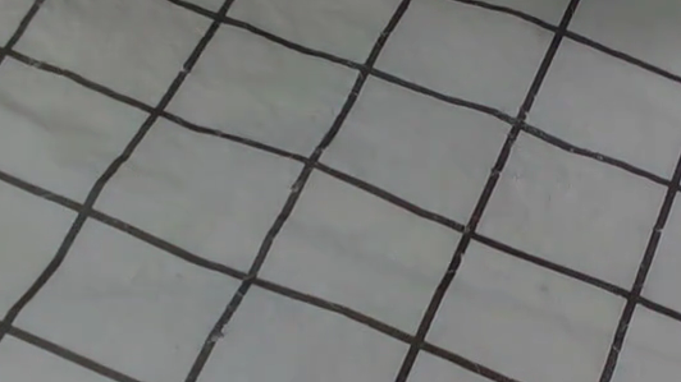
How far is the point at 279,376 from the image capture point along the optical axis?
29.2 cm

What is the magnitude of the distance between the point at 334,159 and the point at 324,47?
41 mm

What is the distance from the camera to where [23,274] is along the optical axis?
305mm

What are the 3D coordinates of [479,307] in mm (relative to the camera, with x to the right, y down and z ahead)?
(37, 31, 306)

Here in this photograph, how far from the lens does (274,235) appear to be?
12.40 inches

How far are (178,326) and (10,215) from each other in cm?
5.6

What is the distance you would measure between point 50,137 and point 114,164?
20 mm

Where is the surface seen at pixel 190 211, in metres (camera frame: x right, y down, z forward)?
(-0.041, 0.006, 0.318)

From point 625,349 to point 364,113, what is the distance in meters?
0.102

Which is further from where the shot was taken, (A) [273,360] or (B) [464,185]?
(B) [464,185]

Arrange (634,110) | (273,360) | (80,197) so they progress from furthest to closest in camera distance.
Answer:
(634,110)
(80,197)
(273,360)

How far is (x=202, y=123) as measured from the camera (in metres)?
0.335

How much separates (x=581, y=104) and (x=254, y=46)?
99 millimetres

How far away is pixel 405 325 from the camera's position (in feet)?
0.989

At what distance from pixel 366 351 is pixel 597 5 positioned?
0.143 metres

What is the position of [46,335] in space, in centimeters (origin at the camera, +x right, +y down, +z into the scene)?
(-7.4, 3.7, 29.5)

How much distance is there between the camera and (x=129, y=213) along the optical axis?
1.039 ft

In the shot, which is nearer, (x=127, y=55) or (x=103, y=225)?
(x=103, y=225)

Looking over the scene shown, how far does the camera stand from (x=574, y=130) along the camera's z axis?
341 millimetres

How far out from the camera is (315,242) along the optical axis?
1.032 feet

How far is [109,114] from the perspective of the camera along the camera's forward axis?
13.19 inches

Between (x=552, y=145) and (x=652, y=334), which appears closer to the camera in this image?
(x=652, y=334)

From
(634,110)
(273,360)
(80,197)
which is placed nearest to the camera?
(273,360)
